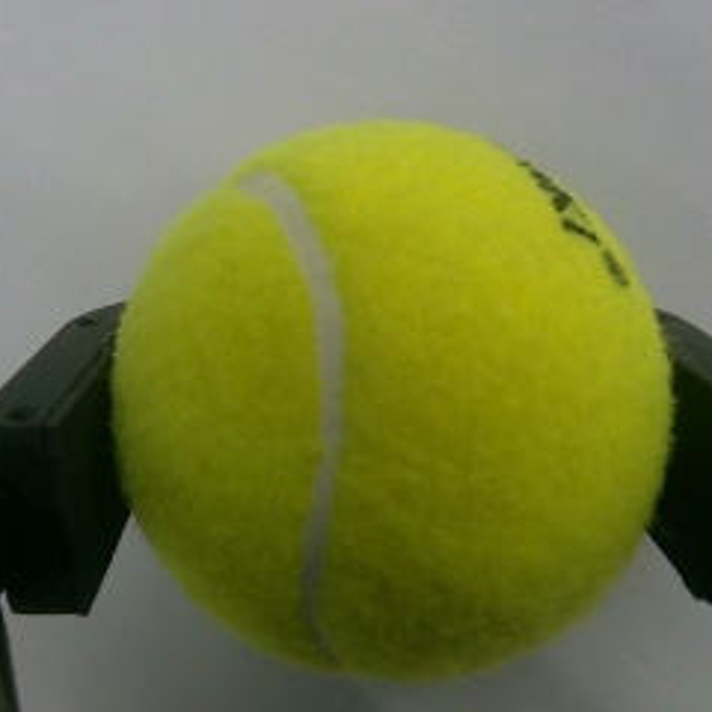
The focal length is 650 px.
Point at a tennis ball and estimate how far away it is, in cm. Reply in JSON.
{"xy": [396, 401], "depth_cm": 6.3}
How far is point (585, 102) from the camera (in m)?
0.117
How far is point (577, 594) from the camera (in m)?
0.068
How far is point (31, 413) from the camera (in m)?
0.073
